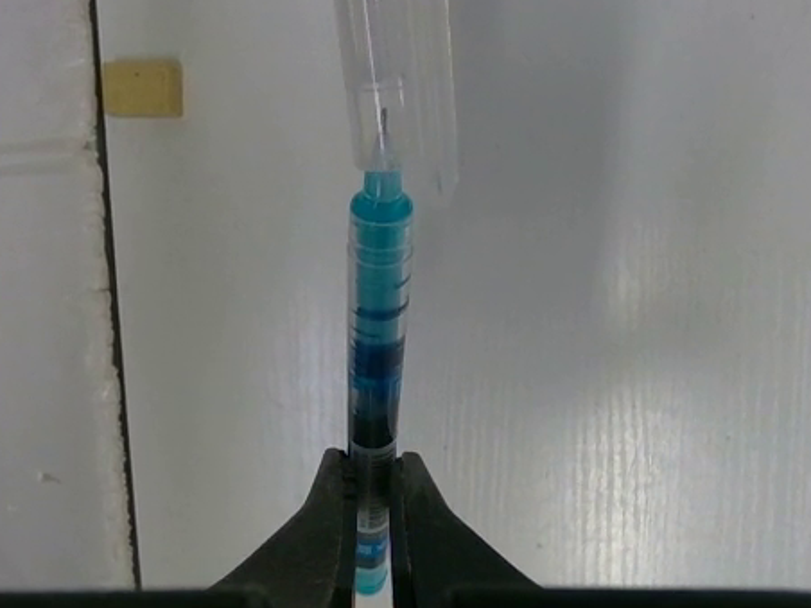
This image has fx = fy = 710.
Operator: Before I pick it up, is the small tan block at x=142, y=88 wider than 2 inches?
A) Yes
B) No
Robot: B) No
